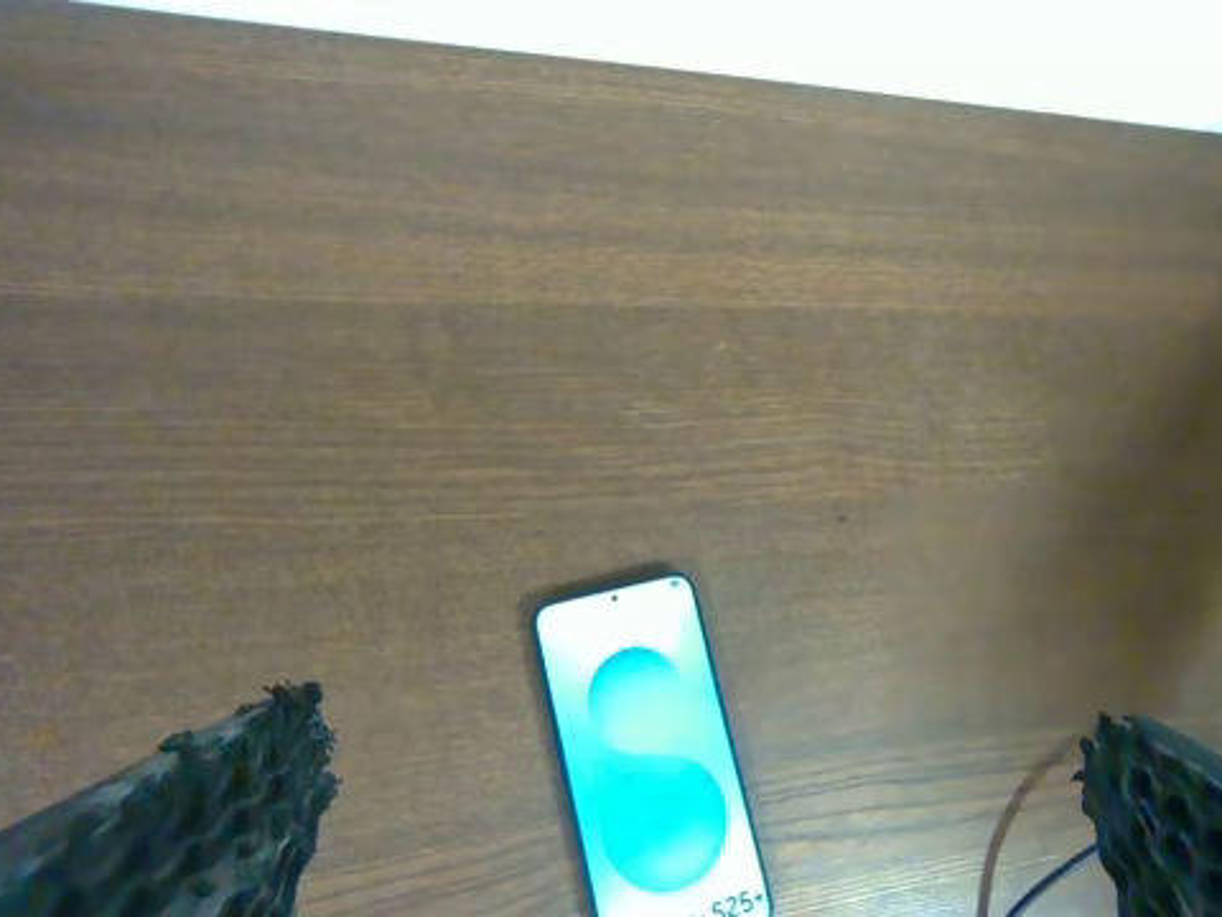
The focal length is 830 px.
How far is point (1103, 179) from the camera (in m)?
0.554
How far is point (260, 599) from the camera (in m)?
0.341
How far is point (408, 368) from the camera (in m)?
0.384
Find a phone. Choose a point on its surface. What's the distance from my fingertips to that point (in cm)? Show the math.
Where the fingertips would meet: pixel (712, 753), depth ≈ 9.5 cm
Phone: pixel (645, 737), depth ≈ 36.3 cm
Ahead = object depth - fingertip depth = 36.3 - 9.5 = 26.8 cm
Right of the fingertips ≈ -3.2 cm
Down from the fingertips ≈ 8.8 cm
Distance = √(ahead² + right² + down²) = √(26.8² + (-3.2)² + 8.8²) = 28.4 cm
